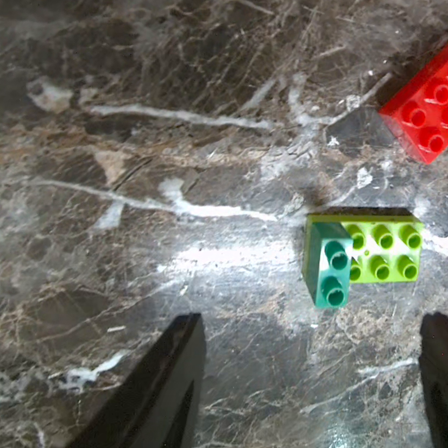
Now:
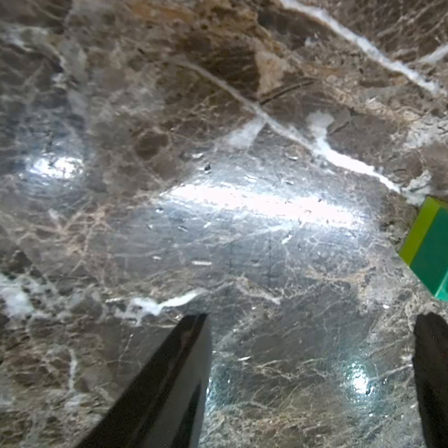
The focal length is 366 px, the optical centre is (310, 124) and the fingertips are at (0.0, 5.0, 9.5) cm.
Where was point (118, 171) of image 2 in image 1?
[21, 275]
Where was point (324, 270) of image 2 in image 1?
[232, 308]
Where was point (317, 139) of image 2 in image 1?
[175, 201]
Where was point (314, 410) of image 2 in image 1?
[283, 440]
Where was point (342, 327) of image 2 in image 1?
[276, 355]
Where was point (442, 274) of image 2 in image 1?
[316, 284]
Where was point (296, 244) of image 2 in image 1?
[195, 291]
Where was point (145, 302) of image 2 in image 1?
[81, 371]
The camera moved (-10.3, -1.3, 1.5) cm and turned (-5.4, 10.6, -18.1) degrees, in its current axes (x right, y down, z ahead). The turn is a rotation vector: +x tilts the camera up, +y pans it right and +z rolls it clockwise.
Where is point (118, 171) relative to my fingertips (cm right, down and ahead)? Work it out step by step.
In image 1: (21, 275)
Lens distortion: small
With the camera's turn undone = (21, 275) rotated by (5.4, -10.6, 18.1) degrees = (-135, 138)
Parallax in x = -135 - 118 = -253 px
Pixels from centre = -135 - 310 = -445 px
Depth = (focal length * move right - pixels from centre * move ahead) / parallax = (366 * (-10.3) - (-445) * 1.5) / (-253) = (-3769.8 - (-667.5)) / (-253) = -3102.3 / (-253) = 12.3 cm
Right of the camera = (x - centre x) * depth / focal length = (118 - 310) * 12.3 / 366 = -6.5 cm
Down from the camera = (y - centre y) * depth / focal length = (171 - 124) * 12.3 / 366 = 1.6 cm
Offset = (right, down, depth) - fingertips = (-6.5, 1.6, 12.3) - (0.0, 5.0, 9.5) = (-6.5, -3.4, 2.8) cm
If I closed now, would that point be between the fingertips? no
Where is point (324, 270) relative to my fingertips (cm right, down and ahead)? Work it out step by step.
In image 1: (232, 308)
Lens distortion: small
With the camera's turn undone = (232, 308) rotated by (5.4, -10.6, 18.1) degrees = (112, 234)
Parallax in x = 112 - 324 = -212 px
Pixels from centre = 112 - 310 = -198 px
Depth = (focal length * move right - pixels from centre * move ahead) / parallax = (366 * (-10.3) - (-198) * 1.5) / (-212) = (-3769.8 - (-297)) / (-212) = -3472.8 / (-212) = 16.4 cm
Right of the camera ~ 0.6 cm
Down from the camera ~ 6.1 cm
Offset = (right, down, depth) - fingertips = (0.6, 6.1, 16.4) - (0.0, 5.0, 9.5) = (0.6, 1.1, 6.9) cm
If I closed now, would that point be between the fingertips? no
